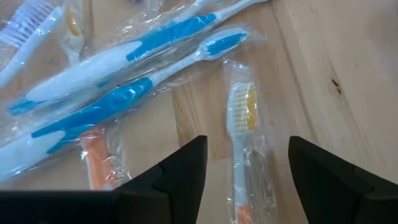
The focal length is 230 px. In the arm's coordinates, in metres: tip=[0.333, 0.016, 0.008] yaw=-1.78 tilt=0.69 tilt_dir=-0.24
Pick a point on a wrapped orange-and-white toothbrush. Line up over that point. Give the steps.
Wrapped orange-and-white toothbrush: pixel (242, 140)
Going straight down, the gripper lands at: (244, 151)
Offset right in the picture: about -0.001 m
Offset up in the picture: about 0.006 m
Picture right, in the arm's axes = (cos(yaw), sin(yaw)) = (cos(-1.78), sin(-1.78)) = (-0.208, -0.978)
Picture up, in the arm's axes = (-sin(yaw), cos(yaw)) = (0.978, -0.208)
Move = offset right * picture right + offset up * picture up = -0.001 * (-0.208, -0.978) + 0.006 * (0.978, -0.208) = (0.006, 0.000) m
Target = tip + move = (0.333, 0.016) + (0.006, 0.000) = (0.339, 0.016) m
Length of the move = sqrt(0.006^2 + 0.000^2) = 0.006 m
Lined up before the move (within 0.02 m)? 0.006 < 0.02, so yes
